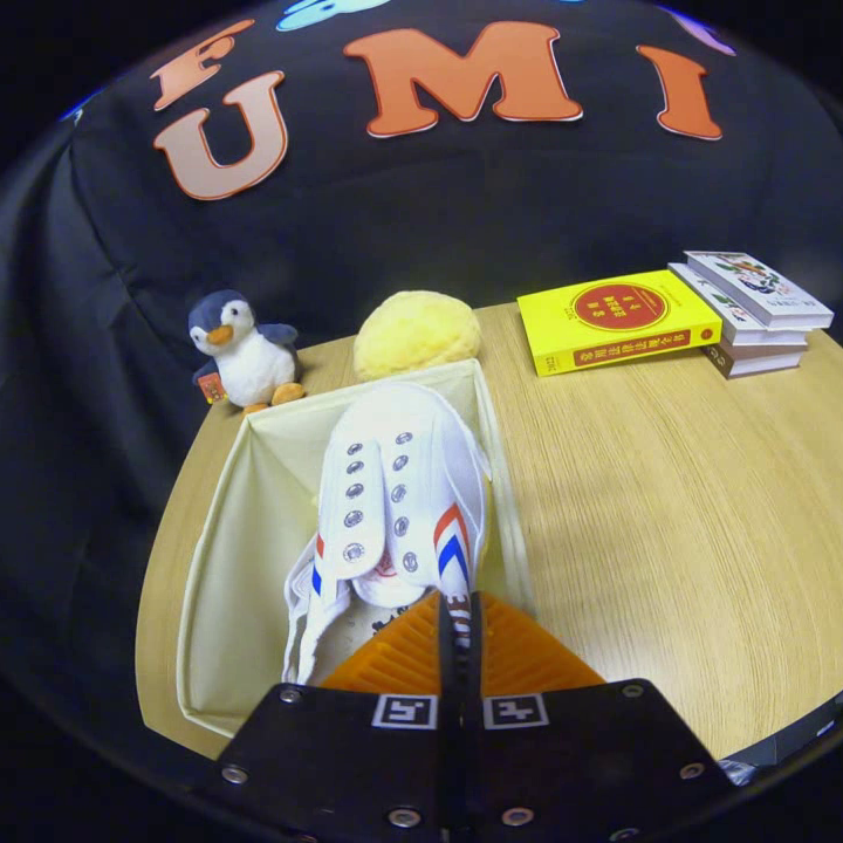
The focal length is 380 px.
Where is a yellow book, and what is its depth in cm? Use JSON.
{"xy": [611, 320], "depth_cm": 44.9}
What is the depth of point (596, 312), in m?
0.471
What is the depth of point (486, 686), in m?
0.078
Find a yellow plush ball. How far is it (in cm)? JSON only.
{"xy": [418, 331], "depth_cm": 42.1}
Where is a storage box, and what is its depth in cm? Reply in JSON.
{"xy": [262, 516], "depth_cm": 26.8}
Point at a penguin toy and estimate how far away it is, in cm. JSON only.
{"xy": [252, 349], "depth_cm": 49.5}
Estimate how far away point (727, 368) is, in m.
0.402
